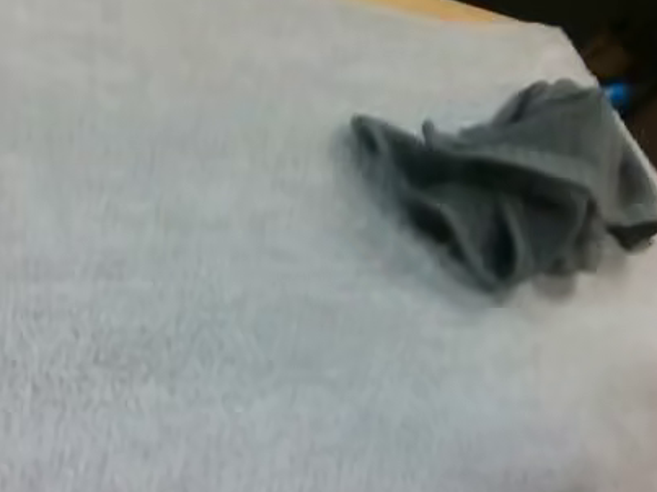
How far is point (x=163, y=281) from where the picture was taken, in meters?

The camera is 0.35 m from point (x=163, y=281).

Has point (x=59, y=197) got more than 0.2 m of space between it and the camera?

yes

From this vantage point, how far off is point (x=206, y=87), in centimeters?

It's about 43 cm away.

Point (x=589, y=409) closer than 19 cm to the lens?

no

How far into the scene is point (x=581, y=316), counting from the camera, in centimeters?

Close to 49 cm.

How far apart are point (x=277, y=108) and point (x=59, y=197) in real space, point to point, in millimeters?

My estimate is 139 mm.

